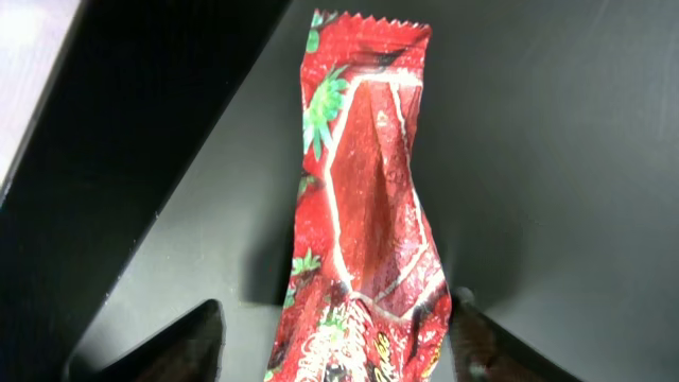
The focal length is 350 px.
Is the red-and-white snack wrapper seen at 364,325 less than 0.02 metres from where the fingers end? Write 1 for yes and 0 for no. 1
